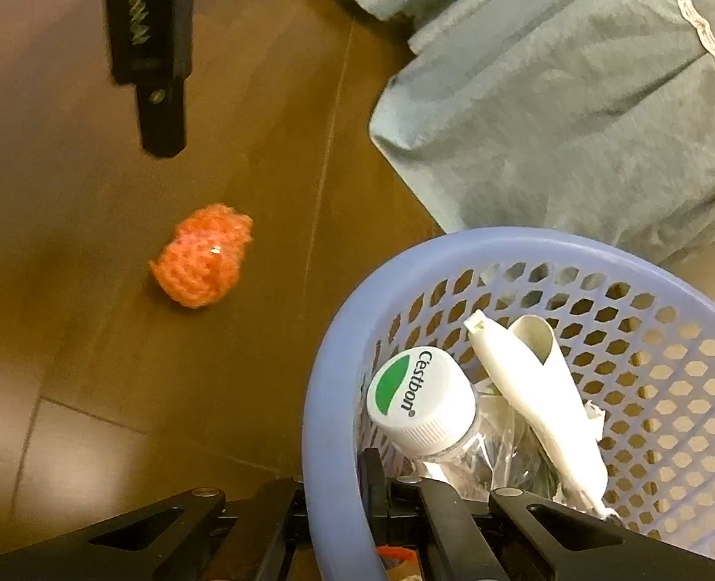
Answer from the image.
Input: The point at (440, 262) vs the point at (246, 330): is the first one nearer the camera?
Output: Yes.
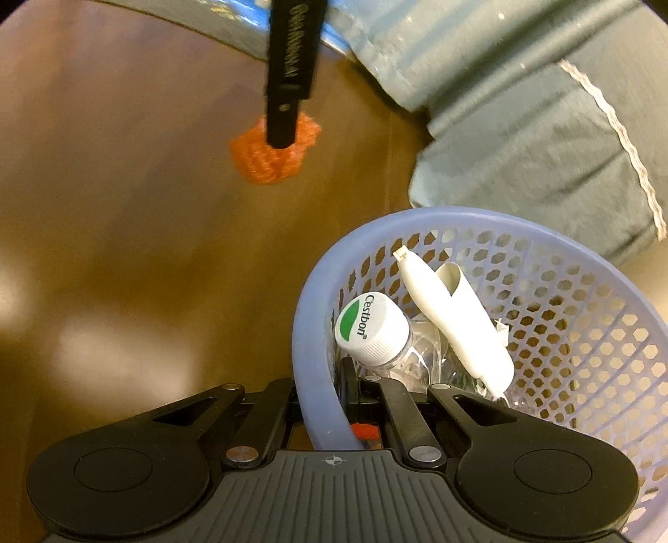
Input: The point at (314, 348) vs the point at (288, 204): is the first one nearer the camera?
Output: Yes.
